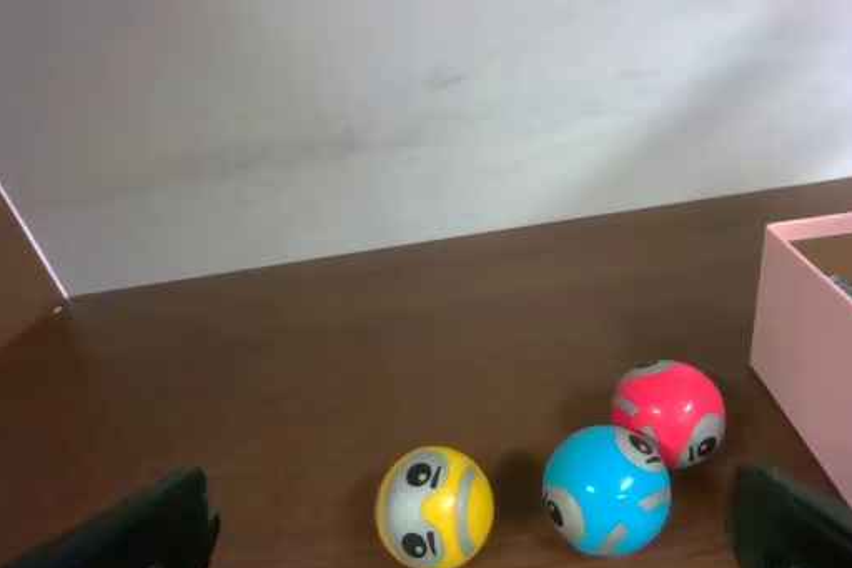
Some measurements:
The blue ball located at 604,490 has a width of 56 mm.
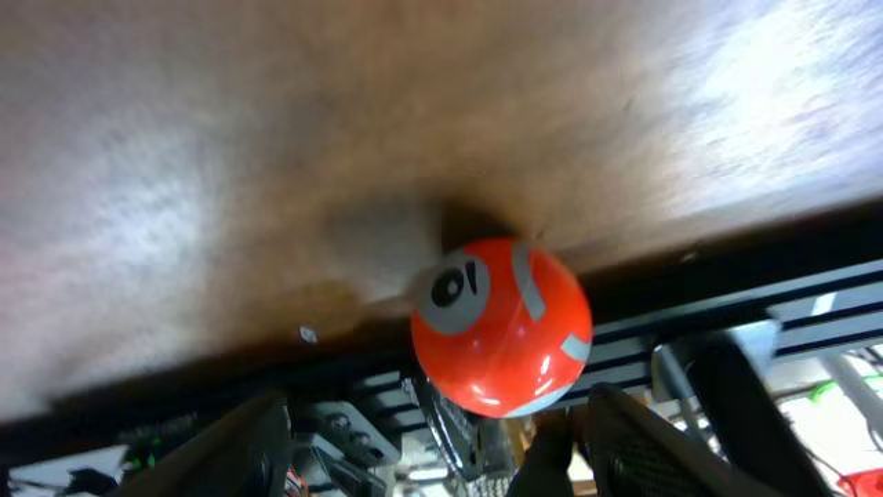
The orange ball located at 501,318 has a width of 53 mm.
